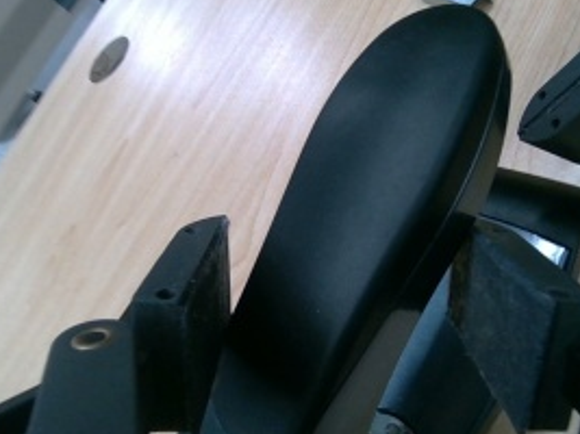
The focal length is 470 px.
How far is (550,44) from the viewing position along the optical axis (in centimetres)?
19.3

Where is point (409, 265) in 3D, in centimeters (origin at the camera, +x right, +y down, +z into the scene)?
(1.9, 0.8, 7.3)

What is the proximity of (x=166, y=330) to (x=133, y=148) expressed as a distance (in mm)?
287

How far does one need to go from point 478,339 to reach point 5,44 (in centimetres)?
152.2

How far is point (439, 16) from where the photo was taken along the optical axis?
0.082 metres

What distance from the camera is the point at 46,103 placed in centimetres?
45.3

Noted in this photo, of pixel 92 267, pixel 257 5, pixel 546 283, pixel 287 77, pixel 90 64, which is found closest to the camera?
pixel 546 283

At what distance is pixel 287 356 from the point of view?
2.98 inches

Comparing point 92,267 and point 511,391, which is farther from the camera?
point 92,267

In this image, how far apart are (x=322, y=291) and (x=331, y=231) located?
0.017 meters

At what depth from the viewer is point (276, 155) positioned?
0.830ft

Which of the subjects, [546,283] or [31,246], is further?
[31,246]

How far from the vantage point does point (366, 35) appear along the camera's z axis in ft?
0.834

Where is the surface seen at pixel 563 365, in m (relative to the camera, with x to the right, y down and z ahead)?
(0.040, 0.022, 0.067)

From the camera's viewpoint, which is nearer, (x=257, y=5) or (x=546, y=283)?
(x=546, y=283)

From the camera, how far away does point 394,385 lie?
0.508ft

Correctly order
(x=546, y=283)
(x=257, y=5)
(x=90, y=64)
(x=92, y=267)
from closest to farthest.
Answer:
(x=546, y=283)
(x=92, y=267)
(x=257, y=5)
(x=90, y=64)

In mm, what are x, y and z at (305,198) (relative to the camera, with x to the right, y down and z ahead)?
(3, -3, 83)

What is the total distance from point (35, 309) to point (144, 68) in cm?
19.8

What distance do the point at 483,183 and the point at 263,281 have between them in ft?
0.137

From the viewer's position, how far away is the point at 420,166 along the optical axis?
7.3 centimetres

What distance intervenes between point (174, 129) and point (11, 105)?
4.186 ft

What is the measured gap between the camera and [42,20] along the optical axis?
4.353 ft
